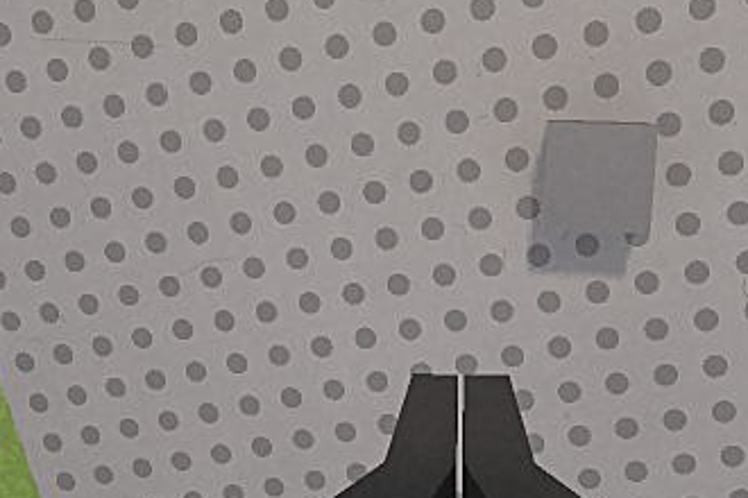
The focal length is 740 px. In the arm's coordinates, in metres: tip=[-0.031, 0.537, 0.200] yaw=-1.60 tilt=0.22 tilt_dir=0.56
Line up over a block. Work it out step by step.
Block: pixel (599, 175)
Going straight down, the gripper lands at: (507, 264)
Error right in the picture ~ 0.024 m
Error up in the picture ~ 0.030 m
Picture right, in the arm's axes = (cos(yaw), sin(yaw)) = (cos(-1.60), sin(-1.60)) = (-0.029, -1.000)
Picture up, in the arm's axes = (-sin(yaw), cos(yaw)) = (1.000, -0.029)
Move = error right * picture right + error up * picture up = 0.024 * (-0.029, -1.000) + 0.030 * (1.000, -0.029) = (0.029, -0.025) m
New position = tip + move = (-0.031, 0.537) + (0.029, -0.025) = (-0.002, 0.512) m
Length of the move = sqrt(0.029**2 + (-0.025)**2) = 0.038 m
Lined up to begin with (within 0.02 m)? 0.038 >= 0.02, so no
